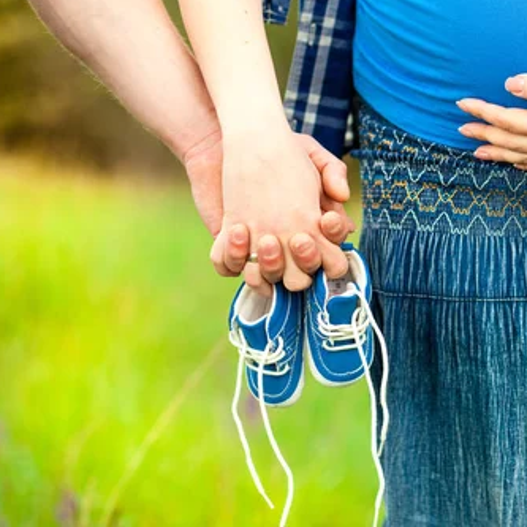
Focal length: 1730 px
wondering how long the blue baby sneaker at x=341, y=323 is
A rough figure will do.
Answer:
Around 0.1m, longest side.
How about the blue baby sneaker at x=341, y=323, does it exceed 0.09m across?
Answer:
Nope.
